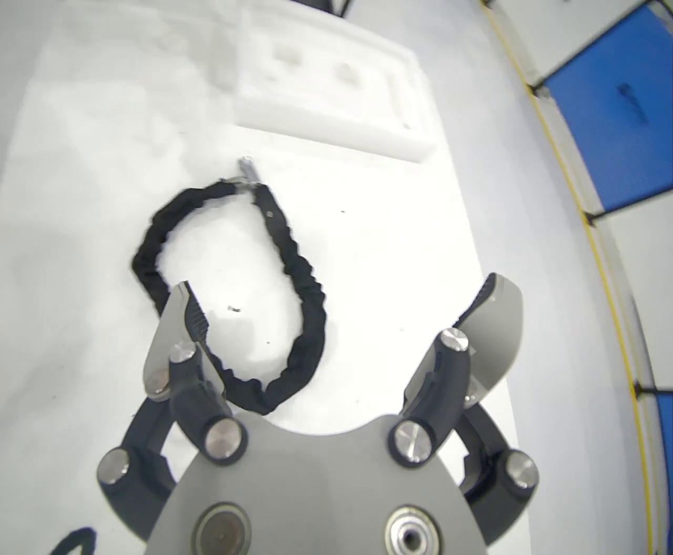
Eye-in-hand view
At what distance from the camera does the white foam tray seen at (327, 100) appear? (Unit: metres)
In this image, the depth of the white foam tray seen at (327, 100) is roughly 0.33 m.
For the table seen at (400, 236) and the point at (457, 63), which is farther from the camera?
Comparing the table seen at (400, 236) with the point at (457, 63), the object at greater depth is the point at (457, 63).
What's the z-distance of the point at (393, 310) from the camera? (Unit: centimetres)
Along the camera's viewing axis, the point at (393, 310) is 33 cm out.
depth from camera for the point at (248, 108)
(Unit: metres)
In camera coordinates, the point at (248, 108) has a depth of 0.29 m.
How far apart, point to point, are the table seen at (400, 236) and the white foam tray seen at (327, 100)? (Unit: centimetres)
The Euclidean distance from the table seen at (400, 236) to the white foam tray seen at (327, 100) measures 21 cm.
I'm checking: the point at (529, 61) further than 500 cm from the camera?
No
